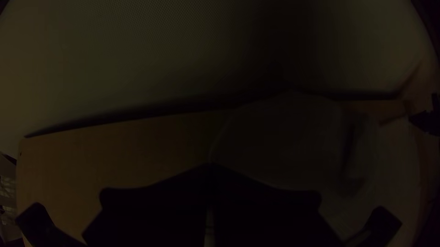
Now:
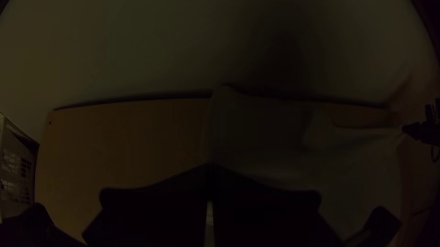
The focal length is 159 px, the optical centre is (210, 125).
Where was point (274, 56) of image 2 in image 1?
[291, 31]
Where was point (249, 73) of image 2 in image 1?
[250, 62]
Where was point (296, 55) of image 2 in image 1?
[323, 29]
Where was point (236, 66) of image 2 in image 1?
[226, 51]
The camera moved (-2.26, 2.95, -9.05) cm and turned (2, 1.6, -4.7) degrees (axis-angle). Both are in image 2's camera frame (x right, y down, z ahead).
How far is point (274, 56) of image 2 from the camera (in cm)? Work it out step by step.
Same point in image 1: (291, 31)
Lens distortion: too large to triangulate
Depth ≈ 18.9 cm
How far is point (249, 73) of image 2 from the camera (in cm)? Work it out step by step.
Same point in image 1: (250, 62)
Lens distortion: too large to triangulate
Depth ≈ 21.3 cm
